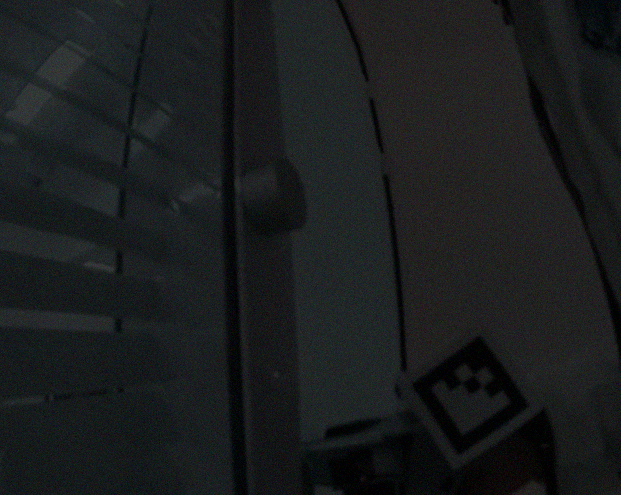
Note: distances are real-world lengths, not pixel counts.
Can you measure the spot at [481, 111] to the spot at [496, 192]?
~29.2 centimetres
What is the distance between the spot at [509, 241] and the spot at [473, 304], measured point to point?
I'd say 21.4 centimetres.
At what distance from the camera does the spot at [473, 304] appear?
Its depth is about 81.1 centimetres.
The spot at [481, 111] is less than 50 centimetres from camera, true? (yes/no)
No
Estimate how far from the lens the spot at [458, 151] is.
Maybe 96.5 centimetres.
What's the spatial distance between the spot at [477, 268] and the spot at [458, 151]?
Best guess: 35.4 centimetres.
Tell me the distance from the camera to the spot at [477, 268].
85.0 centimetres from the camera.
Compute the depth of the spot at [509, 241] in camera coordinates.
Somewhere near 85.9 centimetres.
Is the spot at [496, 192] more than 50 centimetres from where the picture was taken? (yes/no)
Yes
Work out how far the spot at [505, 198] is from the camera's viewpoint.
Its depth is about 90.2 centimetres.
